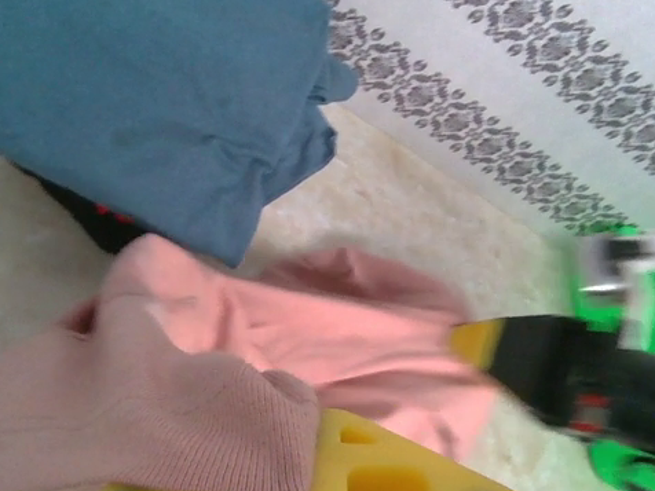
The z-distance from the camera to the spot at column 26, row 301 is 33.9cm.
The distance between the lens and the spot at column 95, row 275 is 37.4cm.
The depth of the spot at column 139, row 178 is 32.4cm.
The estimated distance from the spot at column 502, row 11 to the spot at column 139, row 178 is 39.8cm.
